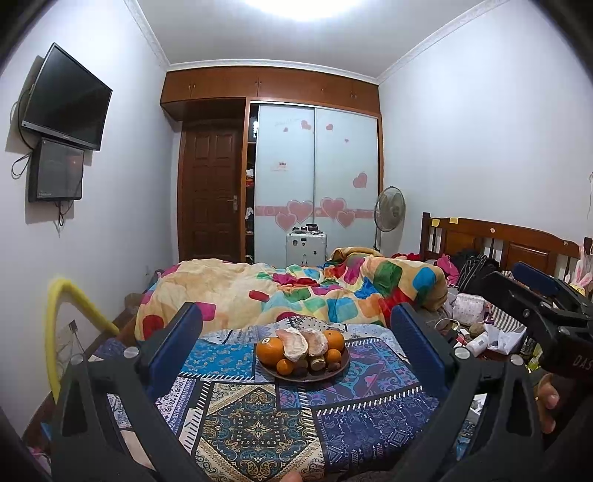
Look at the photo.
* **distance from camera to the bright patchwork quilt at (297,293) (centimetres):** 96
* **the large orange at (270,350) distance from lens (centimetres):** 41
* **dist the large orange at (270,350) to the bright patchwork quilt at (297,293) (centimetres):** 55
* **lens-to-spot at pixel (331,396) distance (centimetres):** 34
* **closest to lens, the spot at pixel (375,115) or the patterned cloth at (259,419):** patterned cloth at (259,419)
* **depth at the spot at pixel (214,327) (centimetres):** 67
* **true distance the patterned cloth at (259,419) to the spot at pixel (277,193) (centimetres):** 216
